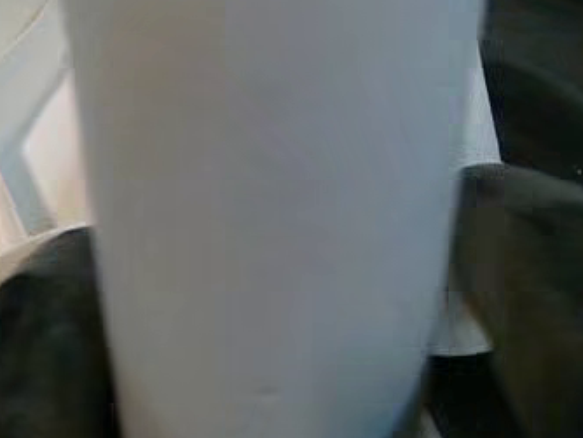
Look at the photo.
- Tell me how far into the scene the spot at (246, 430) sits, measured from the camera. Round it.
- 7 centimetres
- Camera-to-spot at (178, 95) range? Round it.
- 5 centimetres
- distance from camera to the spot at (215, 154)? Round it.
- 6 centimetres
- Along the viewing direction, how far away is the spot at (545, 199)? Round it.
- 8 centimetres
- Could you estimate how far the spot at (536, 304) is from the camera? Round it.
- 7 centimetres
- From the spot at (391, 398), how far is the spot at (215, 154)? Round it.
- 3 centimetres
- What's the camera depth reading for the spot at (266, 114)? Round it.
- 5 centimetres
